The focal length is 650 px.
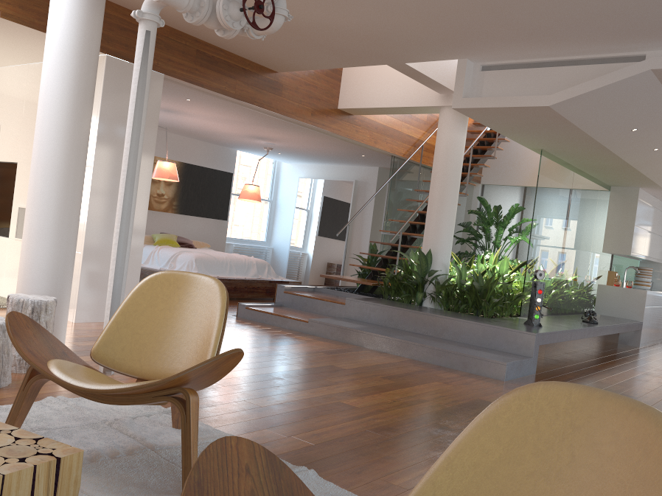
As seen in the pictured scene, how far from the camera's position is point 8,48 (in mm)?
5732

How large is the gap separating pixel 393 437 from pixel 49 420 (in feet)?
5.38

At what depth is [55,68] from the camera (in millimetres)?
4122

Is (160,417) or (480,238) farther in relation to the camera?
(480,238)

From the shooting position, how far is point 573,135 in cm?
637

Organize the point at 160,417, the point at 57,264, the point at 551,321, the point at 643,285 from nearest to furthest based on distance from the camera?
1. the point at 160,417
2. the point at 57,264
3. the point at 551,321
4. the point at 643,285

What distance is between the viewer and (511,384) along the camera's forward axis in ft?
17.1

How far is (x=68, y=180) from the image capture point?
4180 millimetres

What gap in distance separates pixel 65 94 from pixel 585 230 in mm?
7029

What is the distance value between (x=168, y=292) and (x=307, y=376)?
5.99 feet

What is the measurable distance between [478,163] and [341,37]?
4.85 metres

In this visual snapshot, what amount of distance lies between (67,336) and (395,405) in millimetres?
2552

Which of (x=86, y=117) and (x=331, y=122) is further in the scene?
(x=331, y=122)

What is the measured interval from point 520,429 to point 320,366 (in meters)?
3.70

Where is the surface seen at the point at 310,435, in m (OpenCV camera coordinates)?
(-0.10, 0.92, 3.19)

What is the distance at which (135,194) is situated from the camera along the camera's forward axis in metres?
3.91

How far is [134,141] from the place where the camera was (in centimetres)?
397

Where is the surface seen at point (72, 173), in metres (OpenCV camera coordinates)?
(-1.65, -0.48, 4.20)

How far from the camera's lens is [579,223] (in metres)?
8.61

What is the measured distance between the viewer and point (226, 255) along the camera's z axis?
30.3 feet

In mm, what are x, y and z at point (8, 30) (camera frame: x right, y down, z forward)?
(-2517, -1697, 5135)

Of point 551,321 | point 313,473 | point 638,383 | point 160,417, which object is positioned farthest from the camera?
point 551,321

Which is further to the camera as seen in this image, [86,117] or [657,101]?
[657,101]
